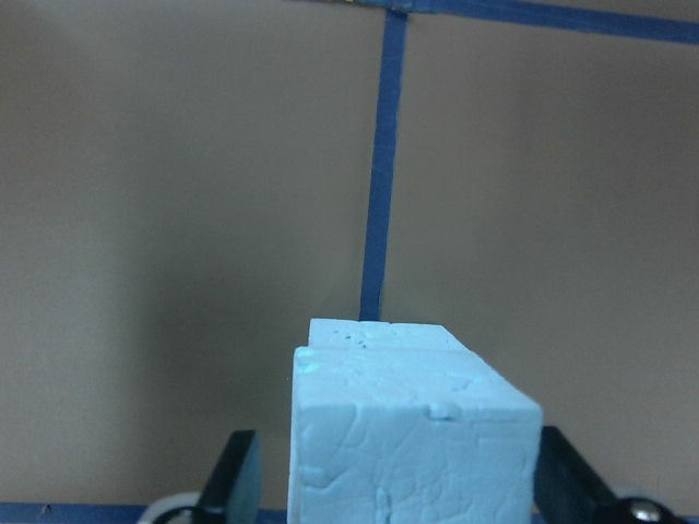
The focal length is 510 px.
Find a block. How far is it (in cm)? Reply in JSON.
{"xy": [413, 436], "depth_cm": 13.8}
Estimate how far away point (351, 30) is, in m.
0.22
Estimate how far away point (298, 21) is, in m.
0.22
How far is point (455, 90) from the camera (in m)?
0.23
